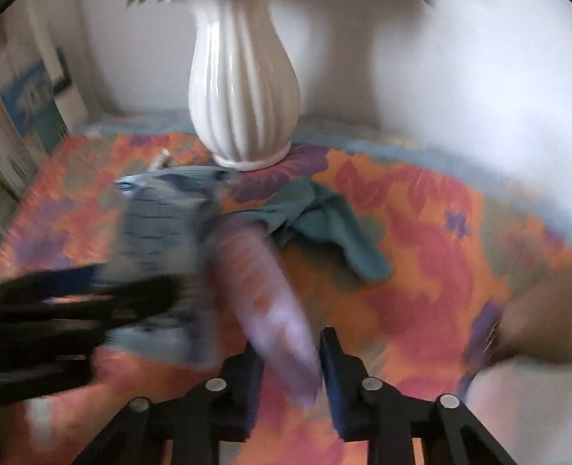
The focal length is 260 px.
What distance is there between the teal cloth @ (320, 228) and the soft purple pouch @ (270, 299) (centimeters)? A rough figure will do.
7cm

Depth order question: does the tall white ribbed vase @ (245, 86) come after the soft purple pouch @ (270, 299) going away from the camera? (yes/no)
yes

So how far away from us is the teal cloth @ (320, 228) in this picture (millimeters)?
164mm

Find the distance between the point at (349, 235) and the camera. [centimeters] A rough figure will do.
16cm

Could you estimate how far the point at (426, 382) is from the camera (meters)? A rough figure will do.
0.11m

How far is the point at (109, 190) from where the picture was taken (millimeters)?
227mm

